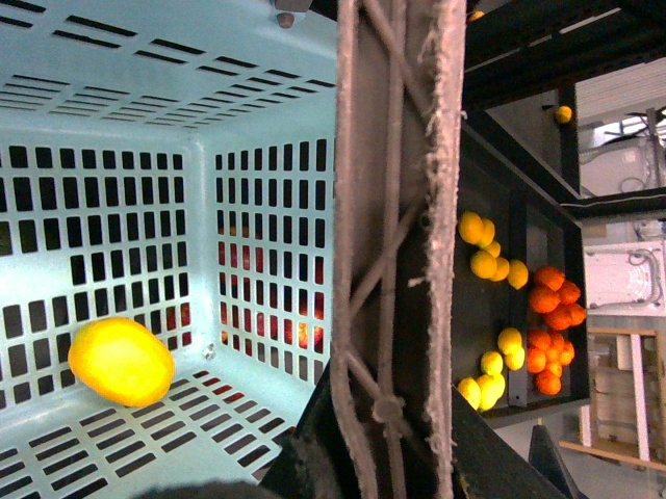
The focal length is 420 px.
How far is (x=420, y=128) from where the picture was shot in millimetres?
75

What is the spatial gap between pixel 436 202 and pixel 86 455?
31.1 centimetres

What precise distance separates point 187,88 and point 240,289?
0.171 metres

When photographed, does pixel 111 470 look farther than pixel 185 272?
No

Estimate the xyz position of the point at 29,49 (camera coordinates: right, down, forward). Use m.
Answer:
(-0.123, -0.083, 0.168)

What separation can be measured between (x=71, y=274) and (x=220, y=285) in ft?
0.372

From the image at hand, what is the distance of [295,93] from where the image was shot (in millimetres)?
254

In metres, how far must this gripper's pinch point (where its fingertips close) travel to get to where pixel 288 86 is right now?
0.186

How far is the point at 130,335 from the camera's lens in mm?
298

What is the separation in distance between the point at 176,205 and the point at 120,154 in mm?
58

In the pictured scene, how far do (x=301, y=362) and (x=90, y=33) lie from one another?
24.5cm

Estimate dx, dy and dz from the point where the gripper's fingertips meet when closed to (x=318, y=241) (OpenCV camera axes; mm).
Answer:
(-19, -30, 194)

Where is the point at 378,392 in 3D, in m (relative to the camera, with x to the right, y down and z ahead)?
(0.008, 0.025, 0.074)

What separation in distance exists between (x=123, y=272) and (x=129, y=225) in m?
0.038

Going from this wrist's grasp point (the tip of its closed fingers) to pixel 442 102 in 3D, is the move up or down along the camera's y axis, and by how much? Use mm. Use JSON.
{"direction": "up", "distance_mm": 48}

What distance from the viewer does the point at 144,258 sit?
0.329 metres

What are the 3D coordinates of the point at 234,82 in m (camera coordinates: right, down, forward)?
(-0.054, -0.094, 0.227)

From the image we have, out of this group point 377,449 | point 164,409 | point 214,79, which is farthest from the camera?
point 164,409

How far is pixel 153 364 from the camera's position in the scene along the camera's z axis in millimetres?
304

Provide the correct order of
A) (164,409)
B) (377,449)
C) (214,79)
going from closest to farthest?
(377,449), (214,79), (164,409)

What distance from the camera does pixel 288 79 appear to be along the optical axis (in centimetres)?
22.9

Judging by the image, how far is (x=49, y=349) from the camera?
298mm

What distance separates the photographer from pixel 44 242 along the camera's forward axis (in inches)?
11.04

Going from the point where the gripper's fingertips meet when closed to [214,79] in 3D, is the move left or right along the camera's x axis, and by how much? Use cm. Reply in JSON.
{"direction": "left", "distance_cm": 7.2}

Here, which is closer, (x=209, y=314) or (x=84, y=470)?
(x=84, y=470)

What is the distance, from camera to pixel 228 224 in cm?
35.1
